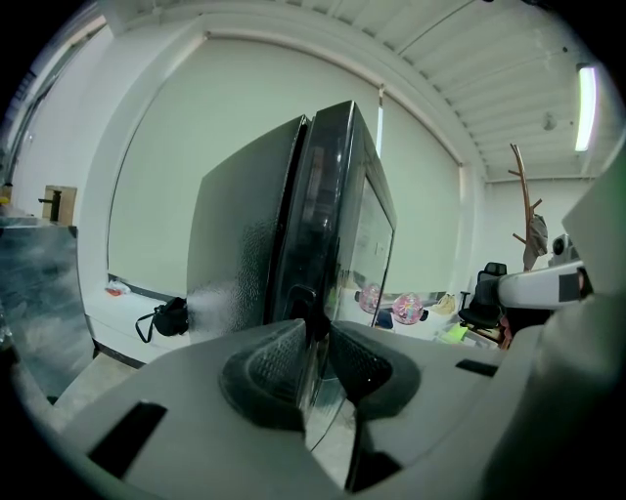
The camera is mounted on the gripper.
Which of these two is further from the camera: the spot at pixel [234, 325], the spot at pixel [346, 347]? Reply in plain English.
The spot at pixel [234, 325], I'd say.
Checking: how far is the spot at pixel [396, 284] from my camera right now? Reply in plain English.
Estimated at 121.2 cm.
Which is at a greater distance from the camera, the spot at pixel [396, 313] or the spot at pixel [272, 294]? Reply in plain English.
The spot at pixel [396, 313], it's more distant.
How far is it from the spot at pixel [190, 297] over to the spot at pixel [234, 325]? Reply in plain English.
Just about 22.7 cm.
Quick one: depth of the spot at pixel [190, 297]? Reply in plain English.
26.4 cm, roughly.
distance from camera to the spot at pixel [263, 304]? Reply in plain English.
I'd estimate 11.9 cm.
